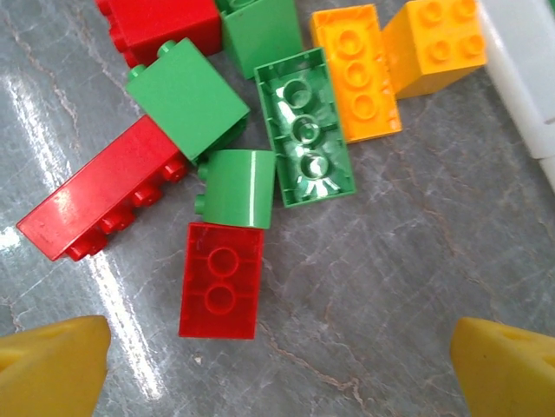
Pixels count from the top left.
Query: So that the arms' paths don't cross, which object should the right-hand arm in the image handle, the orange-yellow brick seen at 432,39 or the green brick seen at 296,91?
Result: the orange-yellow brick
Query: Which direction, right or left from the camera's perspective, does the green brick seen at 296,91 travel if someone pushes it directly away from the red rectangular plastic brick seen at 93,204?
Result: right
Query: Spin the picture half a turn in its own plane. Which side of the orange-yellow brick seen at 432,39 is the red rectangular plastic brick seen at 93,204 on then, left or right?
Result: right
